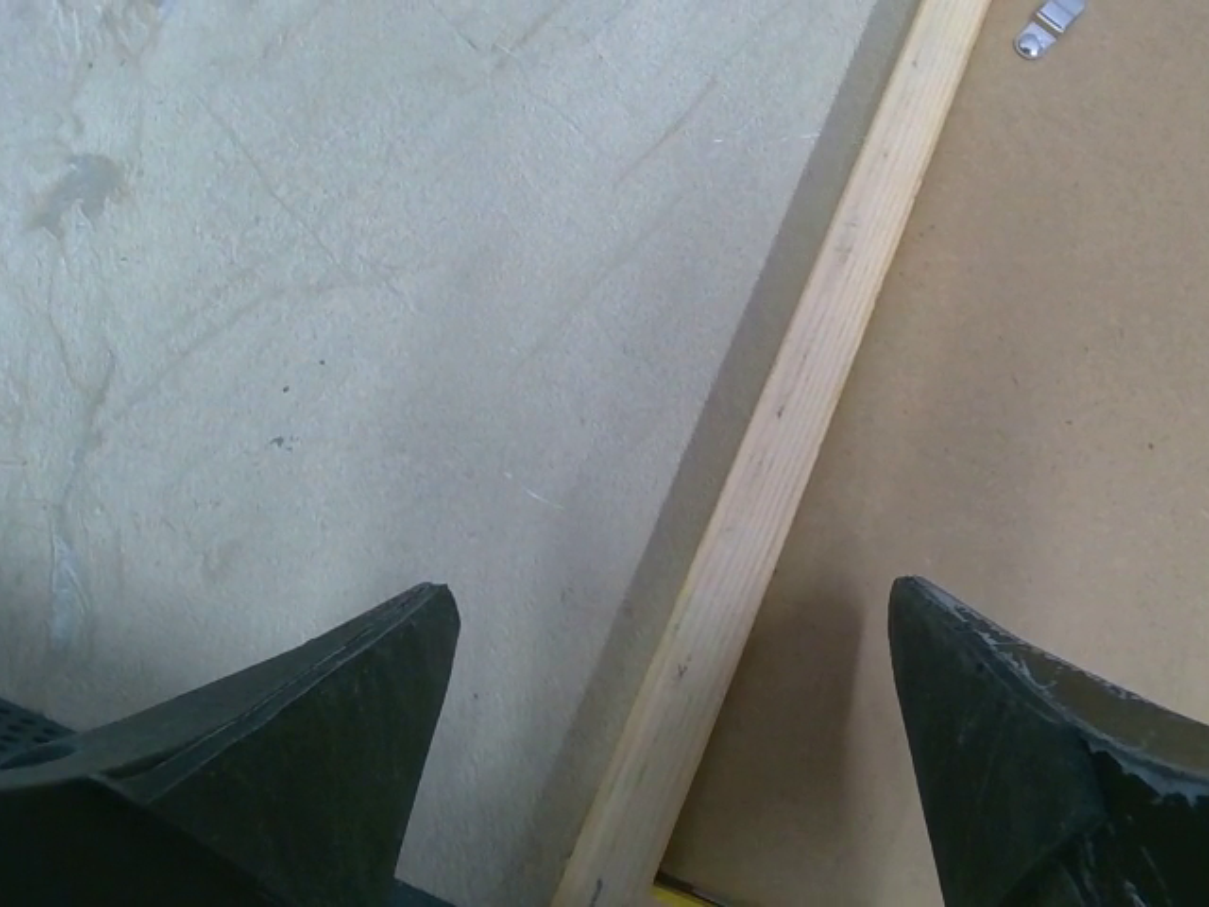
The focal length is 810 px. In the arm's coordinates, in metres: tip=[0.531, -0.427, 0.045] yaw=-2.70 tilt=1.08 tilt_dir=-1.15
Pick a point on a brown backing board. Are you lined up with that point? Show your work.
Brown backing board: pixel (1166, 439)
Spot straight below the gripper: (673, 607)
Offset right in the picture ≈ 0.111 m
Offset up in the picture ≈ 0.038 m
Picture right, in the arm's axes = (cos(yaw), sin(yaw)) = (cos(-2.70), sin(-2.70)) = (-0.904, -0.427)
Picture up, in the arm's axes = (-sin(yaw), cos(yaw)) = (0.427, -0.904)
Move = offset right × picture right + offset up × picture up = 0.111 × (-0.904, -0.427) + 0.038 × (0.427, -0.904) = (-0.084, -0.082) m
Goal = tip + move = (0.531, -0.427) + (-0.084, -0.082) = (0.447, -0.509) m
Length of the move = √((-0.084)² + (-0.082)²) = 0.117 m
Lined up (within 0.02 m)? 0.117 ≥ 0.02, so no
